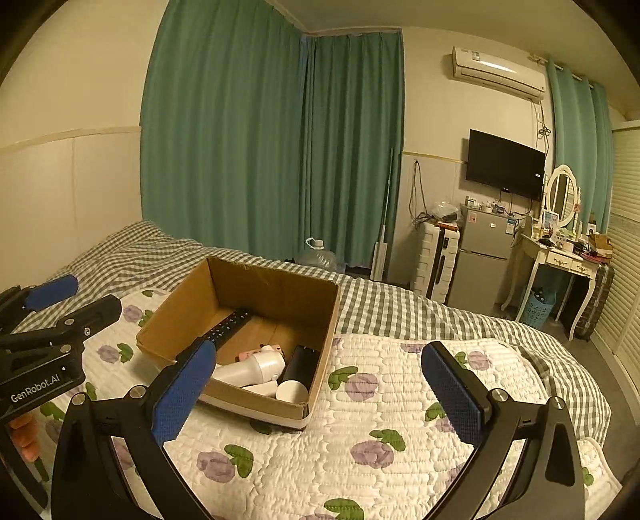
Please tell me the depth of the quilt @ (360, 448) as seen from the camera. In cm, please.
22.6

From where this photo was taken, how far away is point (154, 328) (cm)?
25.6

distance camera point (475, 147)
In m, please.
1.465

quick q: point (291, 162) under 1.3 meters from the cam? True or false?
False

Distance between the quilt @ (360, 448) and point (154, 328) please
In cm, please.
28.9

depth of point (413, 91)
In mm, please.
1575

